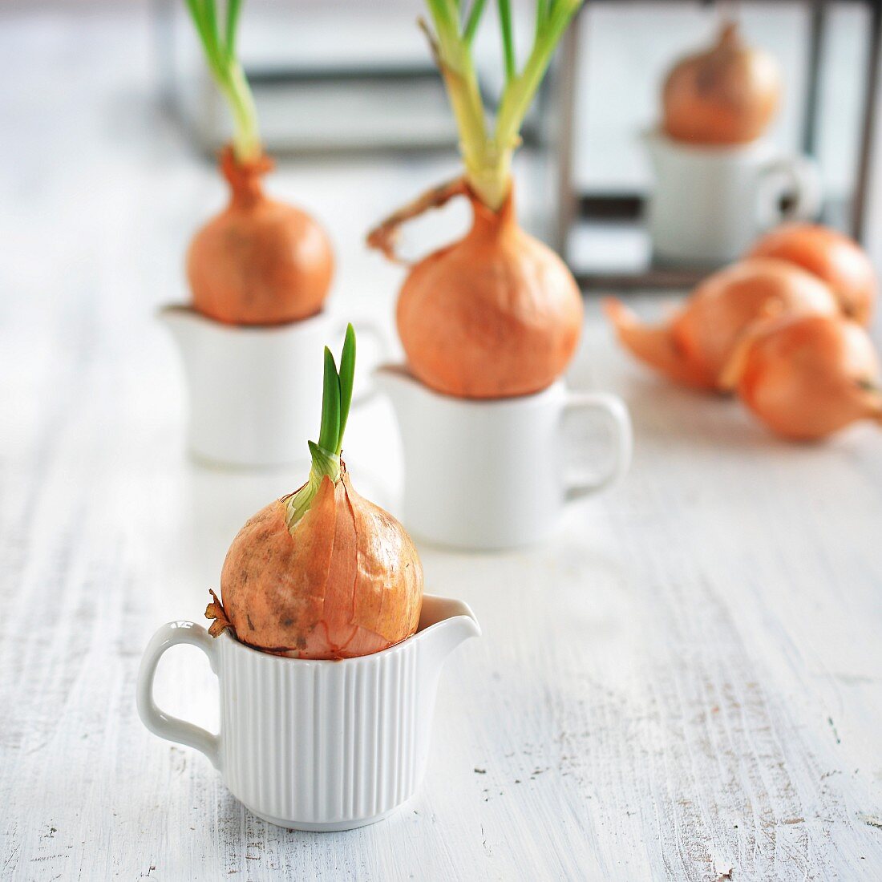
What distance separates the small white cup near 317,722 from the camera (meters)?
Roughly 0.628 m from the viewpoint.
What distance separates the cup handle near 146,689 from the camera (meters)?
Roughly 0.642 m from the viewpoint.
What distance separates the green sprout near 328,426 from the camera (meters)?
Roughly 0.616 m from the viewpoint.
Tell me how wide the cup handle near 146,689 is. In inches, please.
Somewhere near 1.0 in.
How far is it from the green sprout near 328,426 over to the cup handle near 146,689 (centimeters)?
My estimate is 10.4 cm.
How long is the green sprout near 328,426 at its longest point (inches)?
I'd put the green sprout near 328,426 at 2.5 in.
